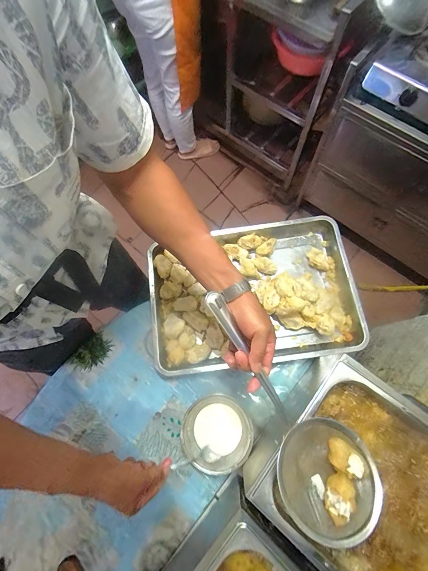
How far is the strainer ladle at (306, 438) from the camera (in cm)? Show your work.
Endpoints: (221, 293), (318, 543)
Real size: about 40.8 cm
Size in the image = sqrt((318 - 221)^2 + (543 - 293)^2) = 268 px
Focal length: about 270 px
Distance from the camera = focal length * real size / size in the image = 270 * 40.8 / 268 = 41.1 cm
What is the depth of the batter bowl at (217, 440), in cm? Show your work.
Endpoints: (216, 394), (216, 476)
Real size: about 17.8 cm
Size in the image = 476 - 394 = 82 px
Distance from the camera = focal length * real size / size in the image = 270 * 17.8 / 82 = 58.6 cm
